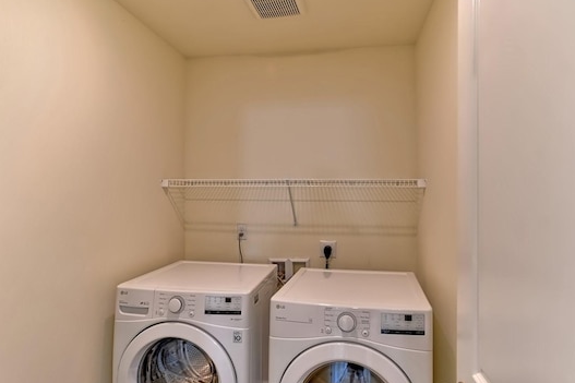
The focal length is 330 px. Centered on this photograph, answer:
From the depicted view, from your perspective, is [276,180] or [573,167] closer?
[573,167]

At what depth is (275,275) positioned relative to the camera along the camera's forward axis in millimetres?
1940

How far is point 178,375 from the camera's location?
1.61 meters

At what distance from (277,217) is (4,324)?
4.64 feet

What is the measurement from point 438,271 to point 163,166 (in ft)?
5.55

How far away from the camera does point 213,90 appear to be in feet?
7.65

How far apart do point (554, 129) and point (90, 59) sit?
175cm

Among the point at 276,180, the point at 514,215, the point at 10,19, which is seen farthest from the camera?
the point at 276,180

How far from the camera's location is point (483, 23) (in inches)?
27.7

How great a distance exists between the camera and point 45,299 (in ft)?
4.29

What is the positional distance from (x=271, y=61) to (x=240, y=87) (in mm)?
273

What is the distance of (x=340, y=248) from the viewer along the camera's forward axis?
211 centimetres

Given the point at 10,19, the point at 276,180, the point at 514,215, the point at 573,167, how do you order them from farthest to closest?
the point at 276,180, the point at 10,19, the point at 514,215, the point at 573,167

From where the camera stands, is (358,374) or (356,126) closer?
(358,374)

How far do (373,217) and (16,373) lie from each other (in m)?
1.83

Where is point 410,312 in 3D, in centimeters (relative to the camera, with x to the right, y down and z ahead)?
(48, 47, 123)

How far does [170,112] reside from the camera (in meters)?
2.19

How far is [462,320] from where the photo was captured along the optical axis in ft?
2.60

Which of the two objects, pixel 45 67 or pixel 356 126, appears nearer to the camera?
pixel 45 67

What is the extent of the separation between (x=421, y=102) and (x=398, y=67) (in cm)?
35

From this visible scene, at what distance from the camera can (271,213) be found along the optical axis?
2.22 meters

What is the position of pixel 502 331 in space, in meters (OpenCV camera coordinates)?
(0.41, 0.26, 0.60)

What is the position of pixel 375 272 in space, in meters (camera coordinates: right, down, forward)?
(0.53, 0.48, 1.91)
